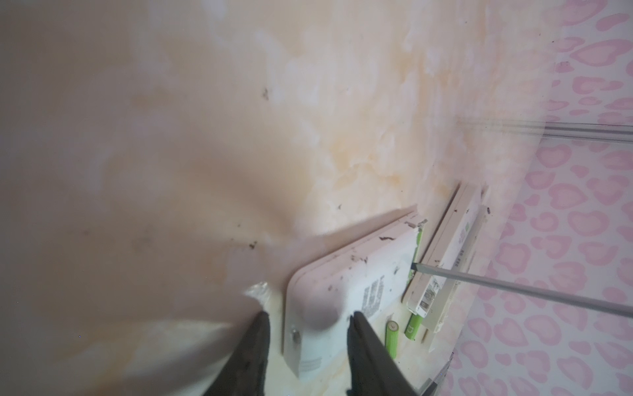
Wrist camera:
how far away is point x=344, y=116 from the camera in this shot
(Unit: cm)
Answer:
9.5 cm
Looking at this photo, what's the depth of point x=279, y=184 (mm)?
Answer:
82 mm
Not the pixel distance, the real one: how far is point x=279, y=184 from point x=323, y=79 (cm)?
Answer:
4.0 cm
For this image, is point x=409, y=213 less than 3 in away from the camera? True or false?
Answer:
false
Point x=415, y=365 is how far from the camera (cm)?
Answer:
35.2 cm
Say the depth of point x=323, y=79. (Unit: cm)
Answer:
8.2 cm
